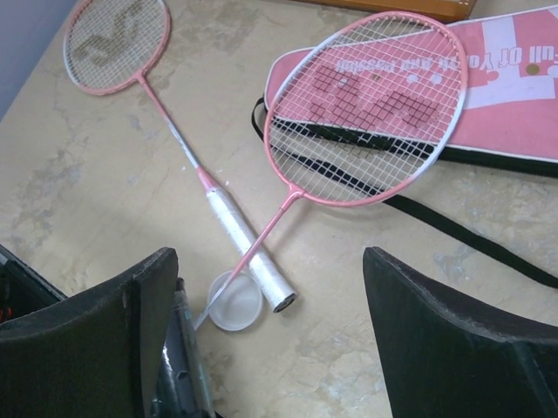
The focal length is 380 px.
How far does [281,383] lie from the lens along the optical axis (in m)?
0.386

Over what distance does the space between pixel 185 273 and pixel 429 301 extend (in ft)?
1.318

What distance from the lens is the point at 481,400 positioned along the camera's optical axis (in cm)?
6.6

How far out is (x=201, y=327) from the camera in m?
0.432

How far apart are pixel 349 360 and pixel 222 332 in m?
0.142

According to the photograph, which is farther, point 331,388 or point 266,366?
point 266,366

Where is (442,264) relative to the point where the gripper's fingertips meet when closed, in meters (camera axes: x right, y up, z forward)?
(0.164, -0.037, 0.223)

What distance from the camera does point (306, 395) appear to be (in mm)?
375

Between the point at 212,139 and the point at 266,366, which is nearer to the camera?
the point at 266,366

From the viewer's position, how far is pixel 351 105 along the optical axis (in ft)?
1.387

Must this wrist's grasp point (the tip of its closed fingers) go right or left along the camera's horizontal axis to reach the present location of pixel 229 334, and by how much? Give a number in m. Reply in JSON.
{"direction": "left", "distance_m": 0.051}

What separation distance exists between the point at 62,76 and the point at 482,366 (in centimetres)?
75.5

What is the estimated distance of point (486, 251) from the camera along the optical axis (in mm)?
360

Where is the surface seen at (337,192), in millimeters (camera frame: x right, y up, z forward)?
(64, 18, 417)

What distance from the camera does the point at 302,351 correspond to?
0.389 meters

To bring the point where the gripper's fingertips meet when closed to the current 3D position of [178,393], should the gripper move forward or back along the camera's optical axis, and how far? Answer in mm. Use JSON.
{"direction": "forward", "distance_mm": 192}

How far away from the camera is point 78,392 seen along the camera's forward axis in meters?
0.073

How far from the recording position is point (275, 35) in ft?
1.716

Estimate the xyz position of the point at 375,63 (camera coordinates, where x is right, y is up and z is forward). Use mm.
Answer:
(109, 165, 431)

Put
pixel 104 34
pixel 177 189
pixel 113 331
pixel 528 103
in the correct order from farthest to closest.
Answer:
pixel 104 34 → pixel 177 189 → pixel 528 103 → pixel 113 331

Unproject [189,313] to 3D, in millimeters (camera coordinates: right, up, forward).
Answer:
(-92, -107, 383)

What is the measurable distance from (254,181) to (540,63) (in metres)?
0.317

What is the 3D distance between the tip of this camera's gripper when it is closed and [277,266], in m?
0.279

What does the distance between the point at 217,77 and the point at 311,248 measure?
0.929 ft

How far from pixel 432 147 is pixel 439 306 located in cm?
32.4

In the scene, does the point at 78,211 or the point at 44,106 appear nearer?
the point at 78,211

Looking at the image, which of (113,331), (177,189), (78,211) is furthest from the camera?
(78,211)
